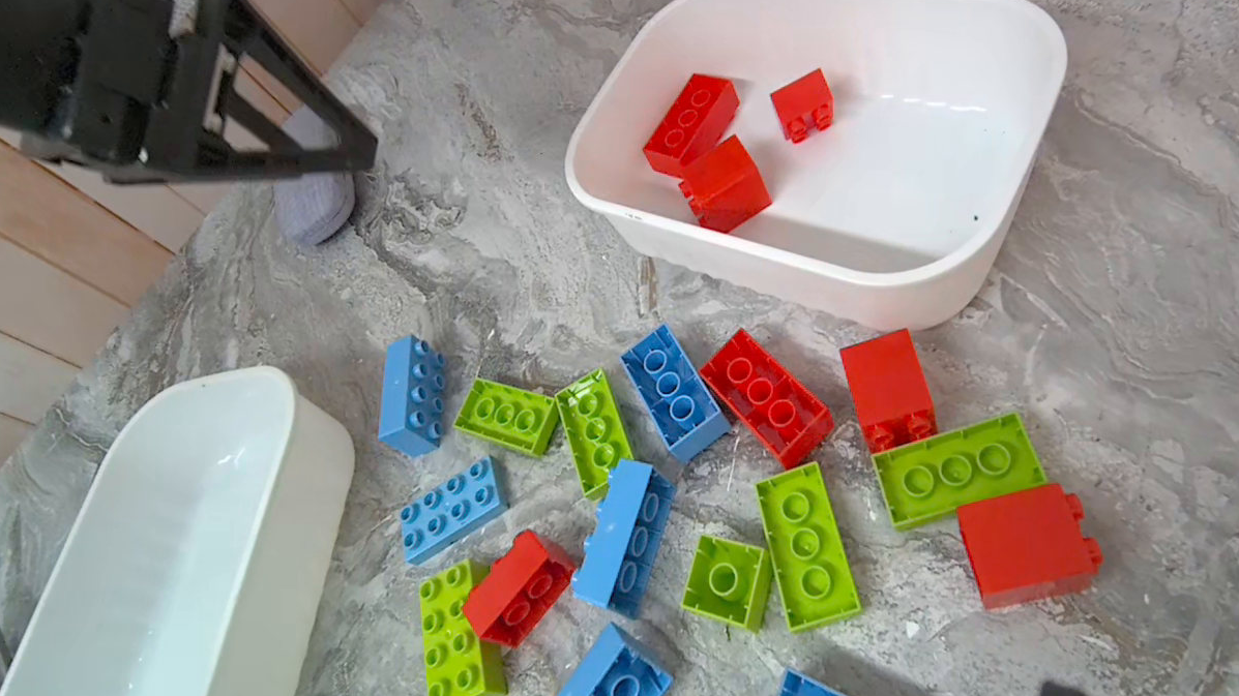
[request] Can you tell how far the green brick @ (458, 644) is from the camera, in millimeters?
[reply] Somewhere near 340 mm.
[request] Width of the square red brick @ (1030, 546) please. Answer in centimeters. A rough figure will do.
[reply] It's about 4 cm across.
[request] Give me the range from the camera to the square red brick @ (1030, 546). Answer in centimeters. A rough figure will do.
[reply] The depth is 26 cm.
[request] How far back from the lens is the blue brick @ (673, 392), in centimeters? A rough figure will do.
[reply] 36 cm from the camera.
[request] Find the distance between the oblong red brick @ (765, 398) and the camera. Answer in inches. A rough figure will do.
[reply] Roughly 14 in from the viewpoint.
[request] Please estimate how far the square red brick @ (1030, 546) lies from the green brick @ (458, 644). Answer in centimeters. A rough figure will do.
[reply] They're about 26 cm apart.
